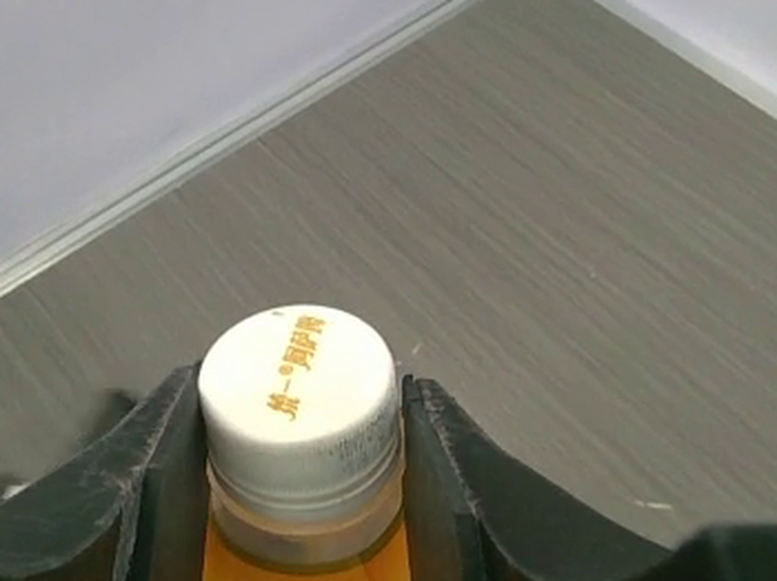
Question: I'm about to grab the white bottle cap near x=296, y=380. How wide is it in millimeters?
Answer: 27 millimeters

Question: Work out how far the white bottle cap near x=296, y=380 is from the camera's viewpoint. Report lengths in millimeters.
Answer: 121 millimeters

